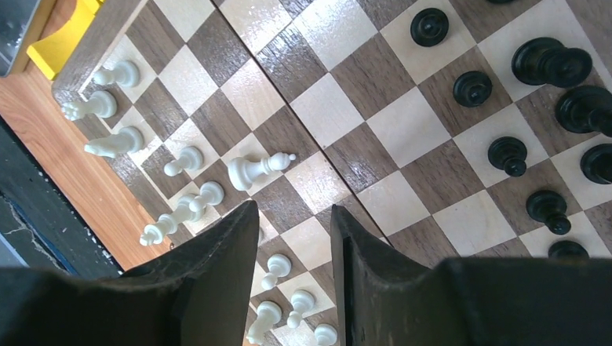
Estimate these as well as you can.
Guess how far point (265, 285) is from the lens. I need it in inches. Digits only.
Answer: 8.3
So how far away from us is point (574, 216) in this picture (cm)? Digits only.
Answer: 15.7
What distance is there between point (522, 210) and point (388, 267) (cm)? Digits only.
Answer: 12.3
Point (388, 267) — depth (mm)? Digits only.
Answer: 76
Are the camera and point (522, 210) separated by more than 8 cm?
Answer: Yes
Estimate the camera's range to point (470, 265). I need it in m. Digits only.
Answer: 0.034
